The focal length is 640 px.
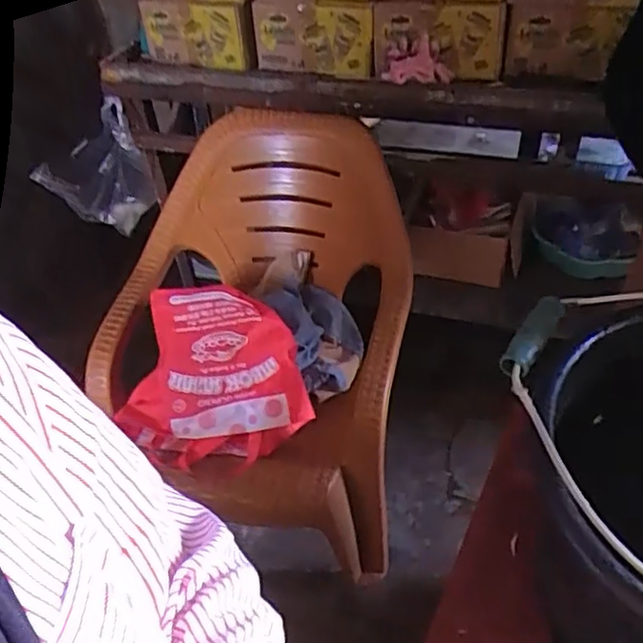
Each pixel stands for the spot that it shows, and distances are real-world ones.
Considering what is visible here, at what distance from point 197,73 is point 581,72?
2.411ft

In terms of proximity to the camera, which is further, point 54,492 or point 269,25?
point 269,25

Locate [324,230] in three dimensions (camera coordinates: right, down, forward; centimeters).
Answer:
(0.7, -19.0, 132.5)

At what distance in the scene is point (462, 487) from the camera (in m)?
1.400

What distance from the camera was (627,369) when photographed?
21.26 inches

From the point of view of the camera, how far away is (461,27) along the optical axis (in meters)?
1.067

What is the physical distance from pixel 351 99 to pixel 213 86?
28.9 centimetres

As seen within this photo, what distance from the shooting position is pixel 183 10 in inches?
50.36

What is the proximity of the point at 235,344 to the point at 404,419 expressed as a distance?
1.883 ft

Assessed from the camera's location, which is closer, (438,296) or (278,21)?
(278,21)

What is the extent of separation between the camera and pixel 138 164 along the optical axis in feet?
4.718

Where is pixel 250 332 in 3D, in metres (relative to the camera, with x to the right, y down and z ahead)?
(-0.124, 0.019, 1.108)

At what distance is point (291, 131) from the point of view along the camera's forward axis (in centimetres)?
125.2

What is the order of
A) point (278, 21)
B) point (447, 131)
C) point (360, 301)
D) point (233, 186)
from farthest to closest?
point (447, 131), point (360, 301), point (233, 186), point (278, 21)

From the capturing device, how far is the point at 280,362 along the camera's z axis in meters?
1.112

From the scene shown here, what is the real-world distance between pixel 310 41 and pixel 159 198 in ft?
1.673

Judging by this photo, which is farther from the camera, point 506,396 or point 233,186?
point 506,396

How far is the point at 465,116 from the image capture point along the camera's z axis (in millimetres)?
1122

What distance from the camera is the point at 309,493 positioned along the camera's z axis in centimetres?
107.5

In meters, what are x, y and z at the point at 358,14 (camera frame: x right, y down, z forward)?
(0.068, -0.566, 1.175)

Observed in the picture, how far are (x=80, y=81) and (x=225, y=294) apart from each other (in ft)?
2.138

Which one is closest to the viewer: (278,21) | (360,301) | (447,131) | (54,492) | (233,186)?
(54,492)

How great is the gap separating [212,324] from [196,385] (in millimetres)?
110
